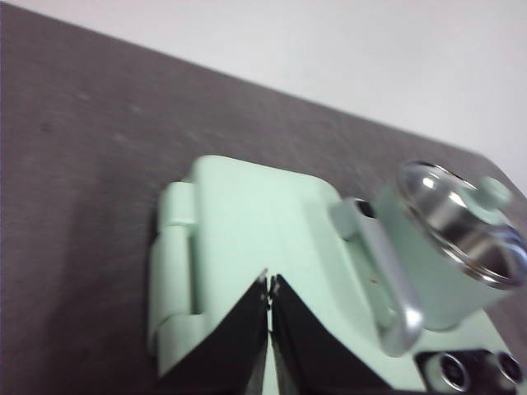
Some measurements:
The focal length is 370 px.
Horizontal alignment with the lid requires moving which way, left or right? Going by the photo, right.
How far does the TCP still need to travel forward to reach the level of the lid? Looks like 0.227 m.
